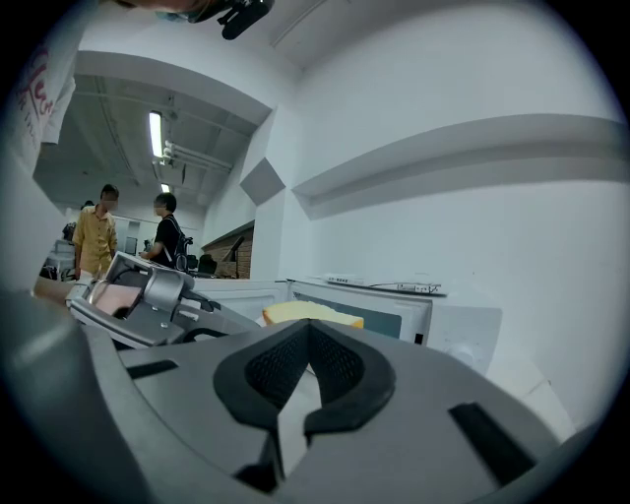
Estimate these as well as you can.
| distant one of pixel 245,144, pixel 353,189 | Pixel 245,144 |
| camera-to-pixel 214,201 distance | 3.44m |
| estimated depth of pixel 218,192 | 3.24m |
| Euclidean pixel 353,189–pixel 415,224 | 0.35m |
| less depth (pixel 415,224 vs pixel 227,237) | Pixel 415,224 |
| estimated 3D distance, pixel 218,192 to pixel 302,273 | 3.71m |
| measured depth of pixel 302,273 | 0.84m |
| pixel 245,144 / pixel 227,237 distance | 1.73m |
